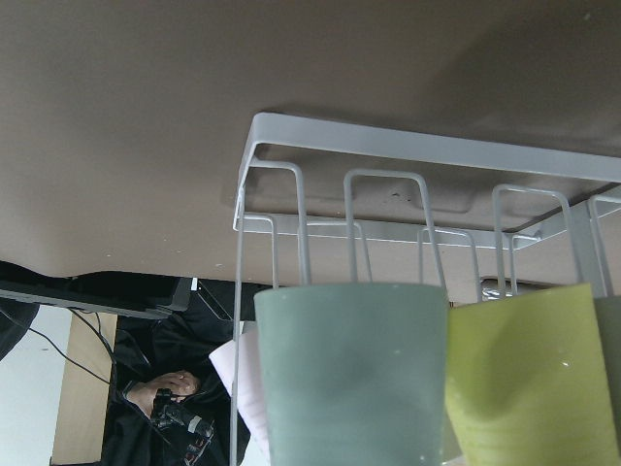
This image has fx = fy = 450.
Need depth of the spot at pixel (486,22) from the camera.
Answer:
It's about 14.7cm away.
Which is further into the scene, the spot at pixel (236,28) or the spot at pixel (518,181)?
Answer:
That's the spot at pixel (518,181).
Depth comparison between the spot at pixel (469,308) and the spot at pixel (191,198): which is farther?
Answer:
The spot at pixel (191,198) is the more distant one.
